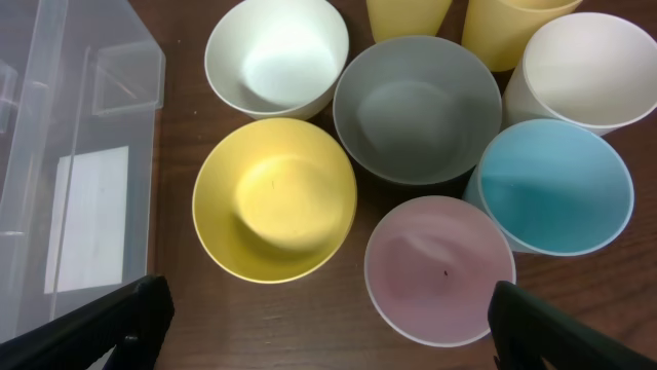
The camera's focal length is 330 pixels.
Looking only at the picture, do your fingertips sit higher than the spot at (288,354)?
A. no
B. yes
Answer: B
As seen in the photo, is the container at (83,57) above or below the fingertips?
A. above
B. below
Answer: A
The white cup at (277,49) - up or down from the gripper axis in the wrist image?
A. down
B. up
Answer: B
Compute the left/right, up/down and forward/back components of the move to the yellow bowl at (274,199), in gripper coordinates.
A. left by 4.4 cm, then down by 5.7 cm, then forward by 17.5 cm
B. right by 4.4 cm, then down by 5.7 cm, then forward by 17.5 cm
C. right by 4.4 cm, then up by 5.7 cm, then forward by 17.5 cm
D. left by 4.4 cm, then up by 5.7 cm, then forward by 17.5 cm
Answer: A
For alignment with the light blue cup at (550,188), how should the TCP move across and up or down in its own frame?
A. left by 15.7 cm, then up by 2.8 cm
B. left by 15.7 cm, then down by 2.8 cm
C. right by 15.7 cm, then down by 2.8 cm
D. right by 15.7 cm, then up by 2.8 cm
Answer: C
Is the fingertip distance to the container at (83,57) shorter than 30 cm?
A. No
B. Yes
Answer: A
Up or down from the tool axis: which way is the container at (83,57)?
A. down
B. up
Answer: B
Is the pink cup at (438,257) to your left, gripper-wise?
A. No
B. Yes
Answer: A
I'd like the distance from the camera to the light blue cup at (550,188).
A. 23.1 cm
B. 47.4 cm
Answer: A
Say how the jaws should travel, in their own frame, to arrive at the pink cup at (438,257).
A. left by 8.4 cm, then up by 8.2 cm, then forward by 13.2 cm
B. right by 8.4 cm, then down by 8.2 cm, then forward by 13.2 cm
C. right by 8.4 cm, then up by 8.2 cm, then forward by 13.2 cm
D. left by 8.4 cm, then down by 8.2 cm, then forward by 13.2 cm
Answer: B
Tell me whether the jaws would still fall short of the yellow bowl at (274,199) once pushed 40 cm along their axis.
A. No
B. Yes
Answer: A
